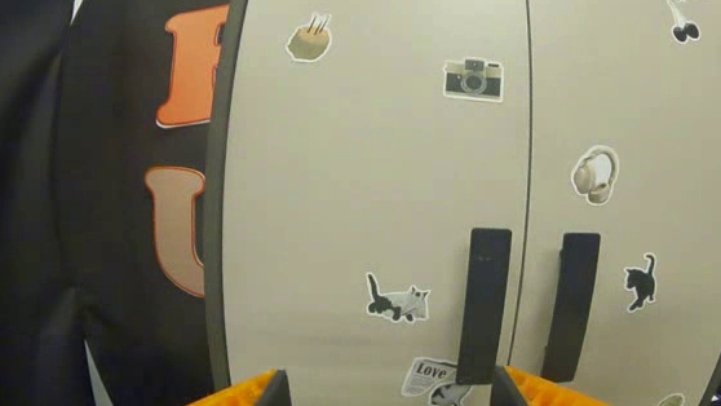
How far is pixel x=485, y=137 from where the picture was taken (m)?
0.346 metres
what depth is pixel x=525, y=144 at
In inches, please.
13.5 inches
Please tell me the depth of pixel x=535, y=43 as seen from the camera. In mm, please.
341 millimetres
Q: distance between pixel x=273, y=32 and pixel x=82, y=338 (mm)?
974 millimetres
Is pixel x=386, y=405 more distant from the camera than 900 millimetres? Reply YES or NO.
NO
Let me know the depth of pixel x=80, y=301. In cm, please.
83.9 centimetres
